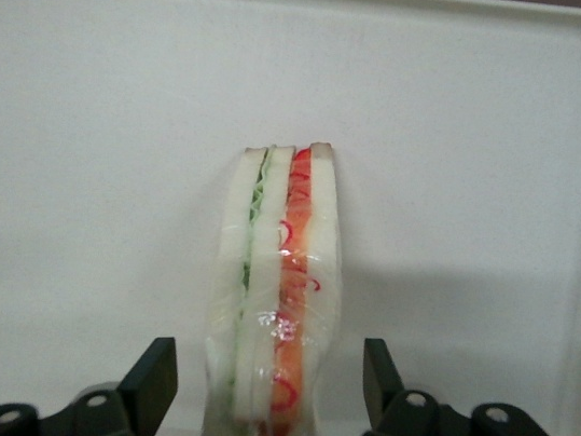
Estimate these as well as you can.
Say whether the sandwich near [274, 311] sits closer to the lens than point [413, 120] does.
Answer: yes
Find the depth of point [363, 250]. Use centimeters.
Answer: 22.6cm
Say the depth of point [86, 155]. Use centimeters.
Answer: 22.7cm
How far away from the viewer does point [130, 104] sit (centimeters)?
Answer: 22.5cm
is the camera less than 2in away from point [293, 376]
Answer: no
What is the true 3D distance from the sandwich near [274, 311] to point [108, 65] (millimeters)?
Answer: 164mm
